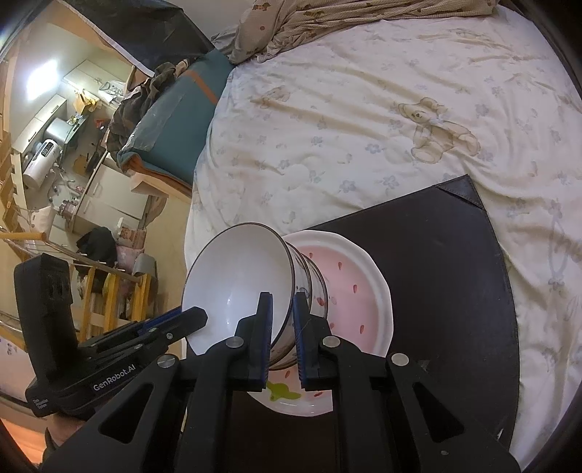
Need the closer of the spot at pixel (x=279, y=365) and the spot at pixel (x=310, y=253) to the camera. spot at pixel (x=279, y=365)
Give a pixel on the pink strawberry-patterned plate, and its distance along the optical axis in inches. (x=353, y=287), 8.5 inches
Any dark mat in view? Yes
Along the viewing direction, how far away is the spot at pixel (x=108, y=263)? Report lengths in inches. Number only. 62.8
Is there a teal headboard cushion in this image? Yes
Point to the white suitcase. Not in view
